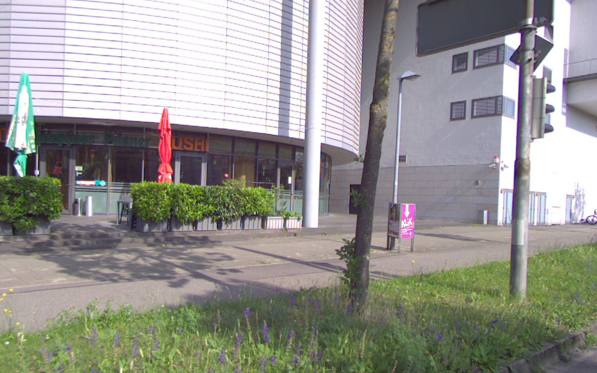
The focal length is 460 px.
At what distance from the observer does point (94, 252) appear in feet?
30.7

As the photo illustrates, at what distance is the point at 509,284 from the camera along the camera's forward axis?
280 inches

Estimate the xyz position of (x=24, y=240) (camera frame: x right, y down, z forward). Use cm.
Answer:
(-615, 116, 967)

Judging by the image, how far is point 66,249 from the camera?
9665mm

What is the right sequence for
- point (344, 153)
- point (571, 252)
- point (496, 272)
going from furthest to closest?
point (344, 153) > point (571, 252) > point (496, 272)

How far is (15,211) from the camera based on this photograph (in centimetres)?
951

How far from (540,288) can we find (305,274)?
3.49 metres

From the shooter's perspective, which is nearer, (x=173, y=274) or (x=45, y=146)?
(x=173, y=274)

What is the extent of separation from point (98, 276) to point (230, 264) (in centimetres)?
263

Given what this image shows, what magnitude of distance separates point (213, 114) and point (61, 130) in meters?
5.87

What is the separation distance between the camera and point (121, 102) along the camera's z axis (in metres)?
15.3

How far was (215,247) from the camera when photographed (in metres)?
10.8

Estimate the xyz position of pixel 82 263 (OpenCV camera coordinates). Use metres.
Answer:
(-3.85, 1.32, 7.78)

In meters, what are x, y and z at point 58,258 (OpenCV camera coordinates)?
(-4.58, 1.32, 8.28)

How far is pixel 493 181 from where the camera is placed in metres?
28.8

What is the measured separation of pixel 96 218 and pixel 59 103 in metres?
3.93

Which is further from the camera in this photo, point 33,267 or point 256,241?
point 256,241

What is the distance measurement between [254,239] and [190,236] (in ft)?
6.20

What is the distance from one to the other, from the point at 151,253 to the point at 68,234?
2765mm

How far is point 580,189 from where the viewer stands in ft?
125

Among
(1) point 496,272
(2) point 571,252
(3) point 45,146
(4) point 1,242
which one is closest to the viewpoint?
(1) point 496,272

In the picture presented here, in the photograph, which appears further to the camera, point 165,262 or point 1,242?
point 1,242

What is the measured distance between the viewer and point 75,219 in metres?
14.0
